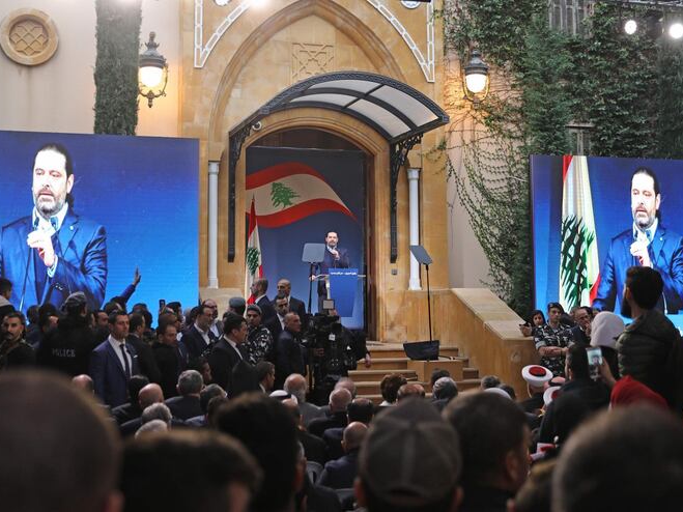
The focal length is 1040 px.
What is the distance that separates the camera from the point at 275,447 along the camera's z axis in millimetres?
2681

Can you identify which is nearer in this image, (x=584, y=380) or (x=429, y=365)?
(x=584, y=380)

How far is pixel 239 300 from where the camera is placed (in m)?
11.5

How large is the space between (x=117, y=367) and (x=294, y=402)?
8.29ft

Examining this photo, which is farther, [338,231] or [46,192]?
[338,231]

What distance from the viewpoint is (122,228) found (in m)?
14.7

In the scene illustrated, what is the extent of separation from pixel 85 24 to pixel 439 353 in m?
7.53

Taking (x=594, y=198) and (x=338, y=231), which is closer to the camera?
(x=594, y=198)

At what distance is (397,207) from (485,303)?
2.65 meters

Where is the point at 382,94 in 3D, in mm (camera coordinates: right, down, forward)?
(639, -2486, 16044)

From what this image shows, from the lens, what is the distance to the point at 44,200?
14.6 meters

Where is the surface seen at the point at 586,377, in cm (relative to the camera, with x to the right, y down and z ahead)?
(139, 69, 592)

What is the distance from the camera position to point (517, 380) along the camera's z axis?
1440cm

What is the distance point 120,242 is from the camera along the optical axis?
48.3ft

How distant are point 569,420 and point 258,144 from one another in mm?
18067

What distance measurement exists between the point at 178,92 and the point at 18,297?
436cm

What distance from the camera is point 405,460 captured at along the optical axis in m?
2.37

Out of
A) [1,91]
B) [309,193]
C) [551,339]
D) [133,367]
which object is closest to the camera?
[133,367]

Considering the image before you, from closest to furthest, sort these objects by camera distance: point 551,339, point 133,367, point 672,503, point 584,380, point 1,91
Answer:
point 672,503, point 584,380, point 133,367, point 551,339, point 1,91

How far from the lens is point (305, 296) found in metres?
21.8

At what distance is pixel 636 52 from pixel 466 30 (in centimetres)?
358

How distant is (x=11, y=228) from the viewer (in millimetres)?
14450

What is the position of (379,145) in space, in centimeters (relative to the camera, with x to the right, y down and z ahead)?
(65, -188, 1775)
